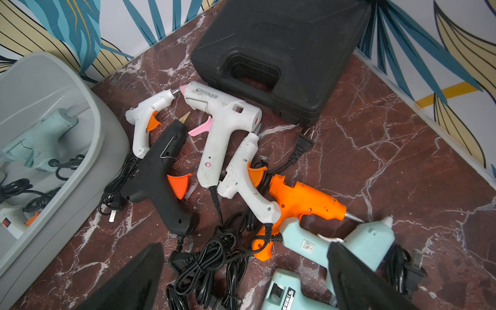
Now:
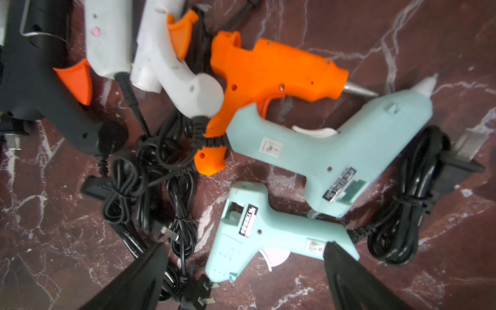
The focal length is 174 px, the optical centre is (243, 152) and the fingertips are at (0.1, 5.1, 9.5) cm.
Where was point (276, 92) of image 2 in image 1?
[306, 211]
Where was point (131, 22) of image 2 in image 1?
[223, 160]
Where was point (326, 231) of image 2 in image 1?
out of view
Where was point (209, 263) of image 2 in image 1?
out of view
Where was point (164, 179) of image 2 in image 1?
[233, 260]
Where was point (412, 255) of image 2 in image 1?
out of view
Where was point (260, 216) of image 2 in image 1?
[296, 299]
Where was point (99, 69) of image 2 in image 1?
[204, 183]
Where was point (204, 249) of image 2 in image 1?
out of view
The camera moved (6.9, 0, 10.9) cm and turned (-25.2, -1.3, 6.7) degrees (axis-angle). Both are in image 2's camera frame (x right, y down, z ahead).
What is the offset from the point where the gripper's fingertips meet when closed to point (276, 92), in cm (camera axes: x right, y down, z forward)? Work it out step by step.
Same point in image 1: (306, 211)
Lens distortion: small
With the camera's turn undone = (306, 211) rotated by (25.2, 1.3, -6.7) degrees = (310, 125)
Disparity in x = 310 − 276 = 34 px
Pixels from centre = 310 − 243 = 67 px
Depth = (focal length × move right − pixels from centre × move ahead) ÷ disparity = (174 × 6.9 − 67 × 10.9) ÷ 34 = (1200.6 − 730.3) ÷ 34 = 470.3 ÷ 34 = 13.8 cm
Right of the camera ≈ 2.6 cm
Down from the camera ≈ -4.5 cm
Offset = (right, down, depth) − fingertips = (2.6, -4.5, 13.8) − (0.1, 5.1, 9.5) = (2.5, -9.6, 4.3) cm
Between the fingers? no
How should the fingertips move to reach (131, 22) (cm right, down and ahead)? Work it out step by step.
Same point in image 1: (223, 160)
Lens distortion: small
With the camera's turn undone = (223, 160) rotated by (25.2, 1.3, -6.7) degrees = (222, 82)
Disparity in x = 222 − 131 = 91 px
Pixels from centre = 222 − 243 = -21 px
Depth = (focal length × move right − pixels from centre × move ahead) ÷ disparity = (174 × 6.9 − (-21) × 10.9) ÷ 91 = (1200.6 − (-228.9)) ÷ 91 = 1429.5 ÷ 91 = 15.7 cm
Right of the camera ≈ -10.1 cm
Down from the camera ≈ -11.0 cm
Offset = (right, down, depth) − fingertips = (-10.1, -11.0, 15.7) − (0.1, 5.1, 9.5) = (-10.2, -16.1, 6.2) cm
Between the fingers? no
